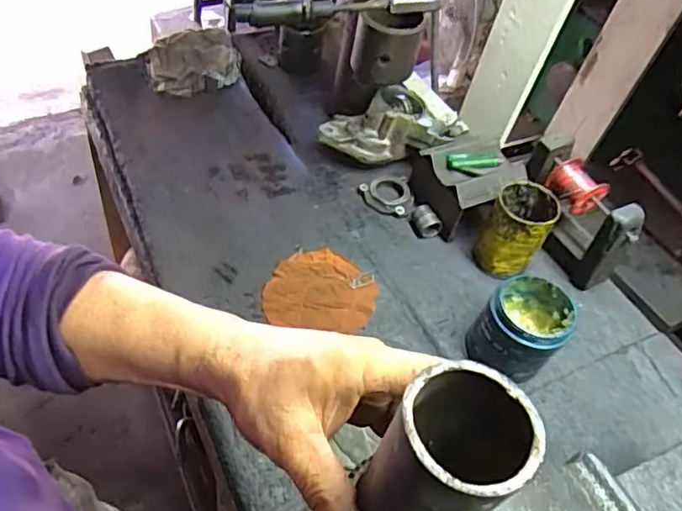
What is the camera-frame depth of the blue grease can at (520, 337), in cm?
64.8
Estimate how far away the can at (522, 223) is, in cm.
72.9
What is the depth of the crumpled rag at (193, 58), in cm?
101.4
